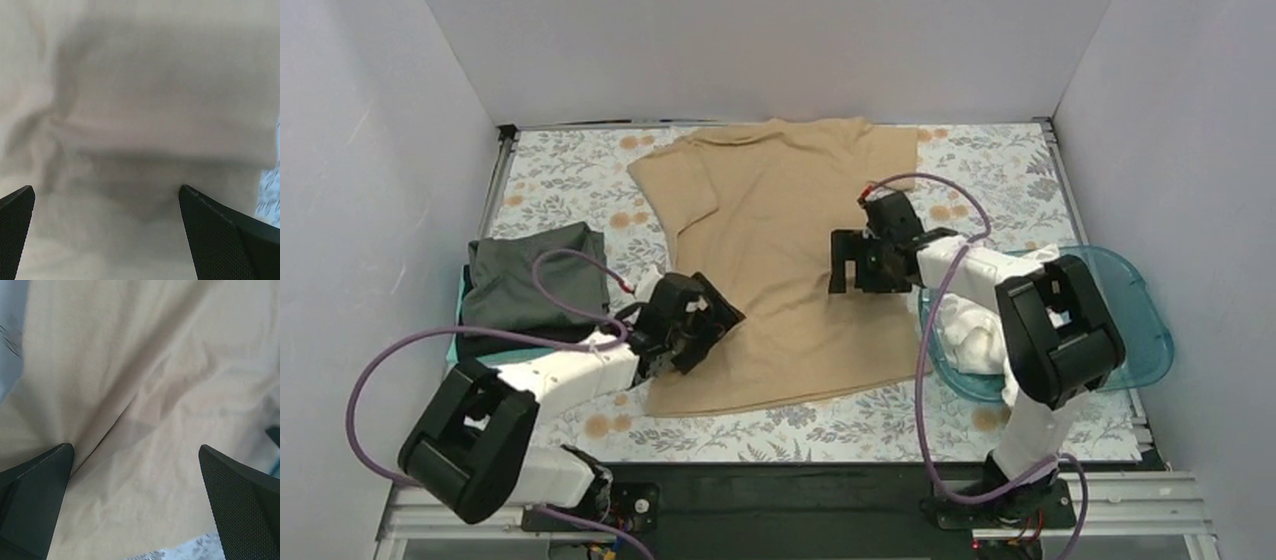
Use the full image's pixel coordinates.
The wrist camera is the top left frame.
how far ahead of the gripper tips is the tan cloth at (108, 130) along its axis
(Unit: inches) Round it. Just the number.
1

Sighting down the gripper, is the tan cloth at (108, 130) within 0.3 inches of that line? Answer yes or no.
No.

